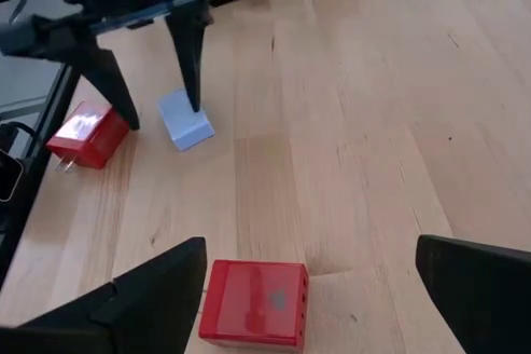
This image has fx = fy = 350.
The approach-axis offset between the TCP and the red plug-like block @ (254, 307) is 6.1 centimeters.
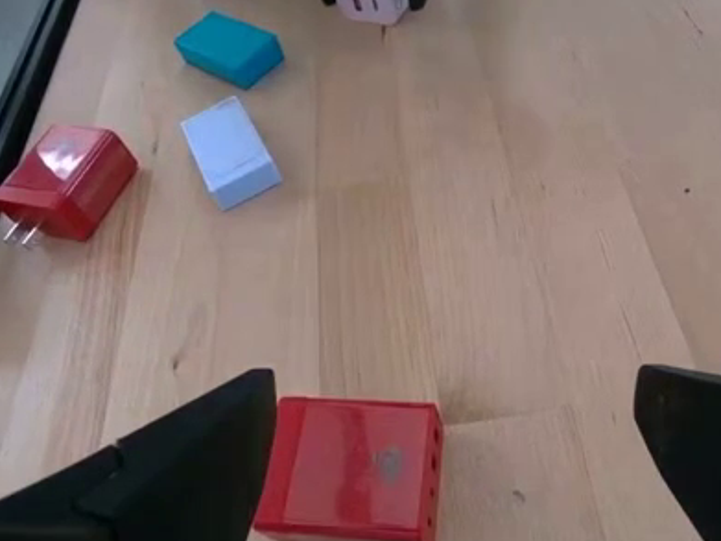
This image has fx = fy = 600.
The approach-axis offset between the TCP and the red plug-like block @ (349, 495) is 5.8 centimeters.
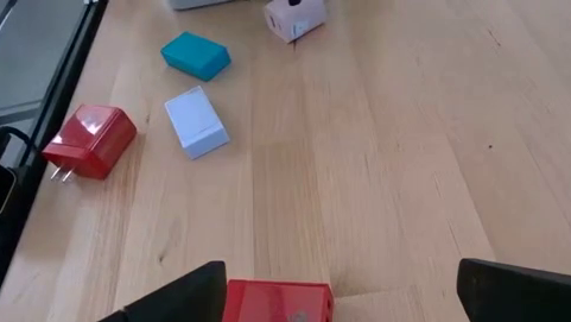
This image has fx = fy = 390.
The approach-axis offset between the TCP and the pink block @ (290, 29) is 29.3 centimeters.
